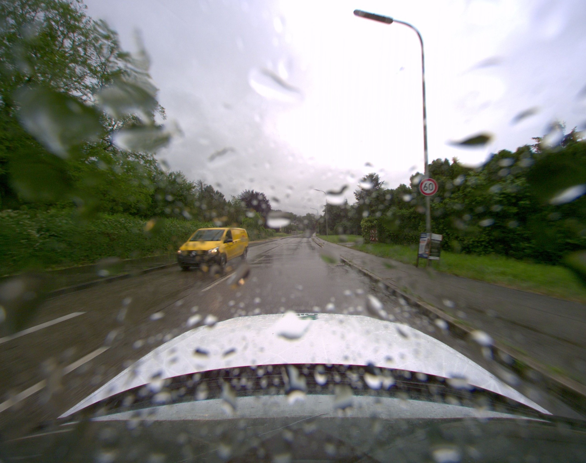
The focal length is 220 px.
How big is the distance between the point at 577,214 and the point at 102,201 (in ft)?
70.7

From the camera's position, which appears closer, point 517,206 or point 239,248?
point 517,206

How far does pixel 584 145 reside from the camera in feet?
23.1

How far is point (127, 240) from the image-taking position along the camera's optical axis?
496 inches

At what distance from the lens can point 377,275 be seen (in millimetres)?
6778

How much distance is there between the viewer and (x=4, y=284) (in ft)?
25.6

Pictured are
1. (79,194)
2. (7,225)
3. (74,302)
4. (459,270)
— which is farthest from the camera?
(79,194)

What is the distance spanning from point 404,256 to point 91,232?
1489 centimetres

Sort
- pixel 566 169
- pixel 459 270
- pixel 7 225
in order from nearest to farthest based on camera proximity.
pixel 459 270 < pixel 566 169 < pixel 7 225

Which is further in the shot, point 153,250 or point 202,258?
point 153,250

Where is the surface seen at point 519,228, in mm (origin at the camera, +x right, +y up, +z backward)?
(8341, 47, -8225)

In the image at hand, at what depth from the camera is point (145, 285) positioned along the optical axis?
6794mm

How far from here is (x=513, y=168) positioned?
8.57 metres

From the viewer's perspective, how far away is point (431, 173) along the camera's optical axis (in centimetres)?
1264

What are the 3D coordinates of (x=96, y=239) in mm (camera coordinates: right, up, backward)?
(-10044, -480, -11003)

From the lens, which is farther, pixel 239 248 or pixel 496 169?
pixel 239 248

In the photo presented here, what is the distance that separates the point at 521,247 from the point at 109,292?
14018mm

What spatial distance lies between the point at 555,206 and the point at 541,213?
0.37m

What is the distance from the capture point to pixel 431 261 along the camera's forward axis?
7.69 metres

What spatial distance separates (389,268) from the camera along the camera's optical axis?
7921 millimetres

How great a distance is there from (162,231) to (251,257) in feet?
22.5

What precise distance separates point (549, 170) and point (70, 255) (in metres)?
19.9

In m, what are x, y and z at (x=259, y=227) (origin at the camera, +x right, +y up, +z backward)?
(-7.92, 0.44, -46.61)
